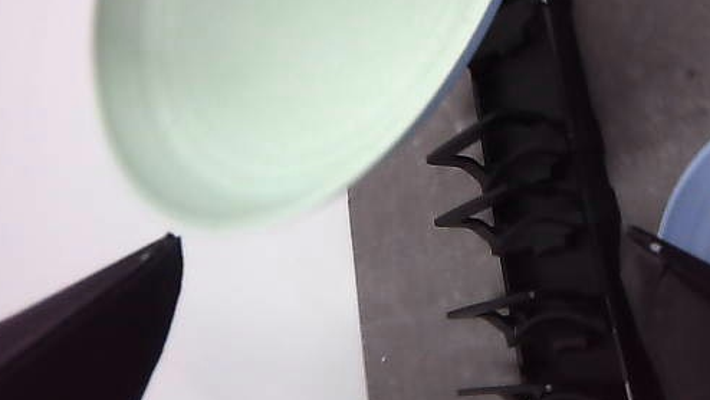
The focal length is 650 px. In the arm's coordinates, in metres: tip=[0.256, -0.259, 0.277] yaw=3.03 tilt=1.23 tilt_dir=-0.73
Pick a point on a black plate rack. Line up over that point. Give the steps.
Black plate rack: pixel (543, 212)
Spot straight below the gripper: right of the picture
Error right in the picture ≈ -0.252 m
Error up in the picture ≈ 0.034 m
Picture right, in the arm's axes = (cos(yaw), sin(yaw)) = (cos(3.03), sin(3.03)) = (-0.994, 0.111)
Picture up, in the arm's axes = (-sin(yaw), cos(yaw)) = (-0.111, -0.994)
Move = error right × picture right + error up × picture up = -0.252 × (-0.994, 0.111) + 0.034 × (-0.111, -0.994) = (0.247, -0.062) m
New position = tip + move = (0.256, -0.259) + (0.247, -0.062) = (0.503, -0.321) m
Length of the move = √(0.247² + (-0.062)²) = 0.255 m
Lined up before moving (within 0.02 m)? 0.255 ≥ 0.02, so no
